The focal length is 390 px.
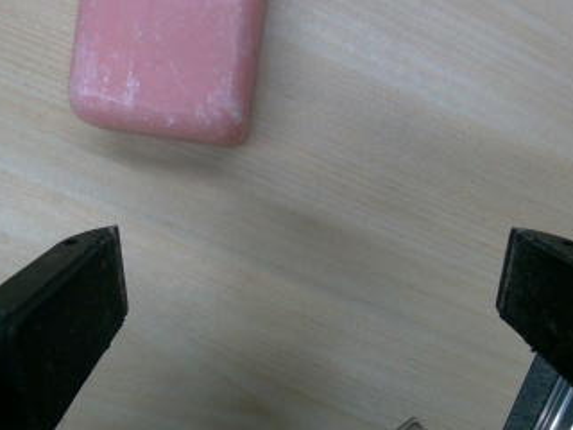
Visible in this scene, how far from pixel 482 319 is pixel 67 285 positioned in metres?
0.144

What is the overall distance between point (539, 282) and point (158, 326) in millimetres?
123

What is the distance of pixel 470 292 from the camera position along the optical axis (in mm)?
150

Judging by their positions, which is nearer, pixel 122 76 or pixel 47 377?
pixel 47 377

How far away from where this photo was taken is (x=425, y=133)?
0.474ft

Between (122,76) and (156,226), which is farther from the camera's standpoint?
(156,226)

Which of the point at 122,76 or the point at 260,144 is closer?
the point at 122,76

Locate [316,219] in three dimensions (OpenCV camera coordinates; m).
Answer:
(0.011, 0.002, 0.145)

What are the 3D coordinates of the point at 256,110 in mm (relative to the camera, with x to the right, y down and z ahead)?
(-11, -38, 141)

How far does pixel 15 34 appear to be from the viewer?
0.135 metres

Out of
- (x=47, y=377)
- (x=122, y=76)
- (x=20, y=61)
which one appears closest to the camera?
(x=47, y=377)

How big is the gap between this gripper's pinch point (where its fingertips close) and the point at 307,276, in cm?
3.8

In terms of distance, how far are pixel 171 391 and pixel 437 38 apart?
16.5 cm

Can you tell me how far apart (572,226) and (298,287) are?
10.7cm

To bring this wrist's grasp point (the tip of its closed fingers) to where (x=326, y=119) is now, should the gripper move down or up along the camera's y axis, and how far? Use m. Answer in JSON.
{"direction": "up", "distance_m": 0.041}

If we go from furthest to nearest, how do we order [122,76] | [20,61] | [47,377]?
[20,61], [122,76], [47,377]

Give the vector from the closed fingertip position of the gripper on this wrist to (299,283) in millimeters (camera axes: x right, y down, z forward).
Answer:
(-1, 19, 34)

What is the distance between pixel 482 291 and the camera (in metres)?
0.150

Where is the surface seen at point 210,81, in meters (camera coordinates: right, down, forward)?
(-0.022, -0.038, 0.110)

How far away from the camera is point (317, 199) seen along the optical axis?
0.144m

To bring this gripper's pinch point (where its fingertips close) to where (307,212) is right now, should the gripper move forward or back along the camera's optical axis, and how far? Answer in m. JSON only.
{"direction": "forward", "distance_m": 0.032}

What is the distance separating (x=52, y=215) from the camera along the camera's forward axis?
0.460 feet

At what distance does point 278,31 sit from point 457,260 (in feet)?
0.353

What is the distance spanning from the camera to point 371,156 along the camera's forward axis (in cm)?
14.4

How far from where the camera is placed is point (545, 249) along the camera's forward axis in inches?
3.10

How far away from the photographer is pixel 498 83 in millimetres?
144

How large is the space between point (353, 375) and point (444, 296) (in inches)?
1.82
